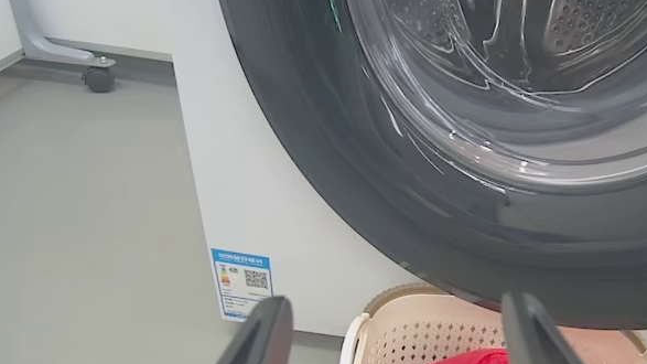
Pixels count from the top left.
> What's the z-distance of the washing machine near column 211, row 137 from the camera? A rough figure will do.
approx. 22in
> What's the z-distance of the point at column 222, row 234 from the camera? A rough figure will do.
approx. 24in
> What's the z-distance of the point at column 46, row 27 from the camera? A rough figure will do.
approx. 48in
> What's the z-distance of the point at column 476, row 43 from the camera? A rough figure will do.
approx. 19in
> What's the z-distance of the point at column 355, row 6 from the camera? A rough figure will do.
approx. 18in
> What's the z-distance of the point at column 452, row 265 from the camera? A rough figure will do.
approx. 17in
